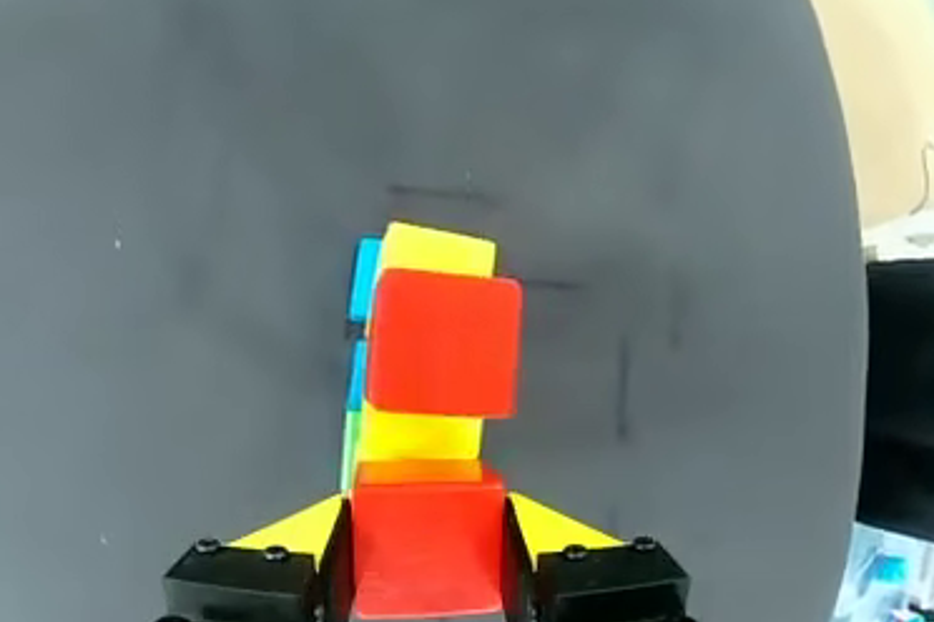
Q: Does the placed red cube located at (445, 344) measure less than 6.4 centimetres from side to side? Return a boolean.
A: true
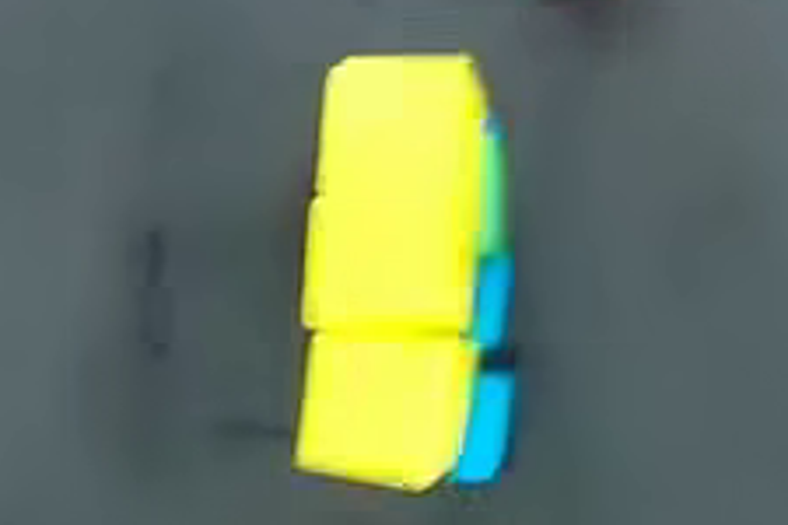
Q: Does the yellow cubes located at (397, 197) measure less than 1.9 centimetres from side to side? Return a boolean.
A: false
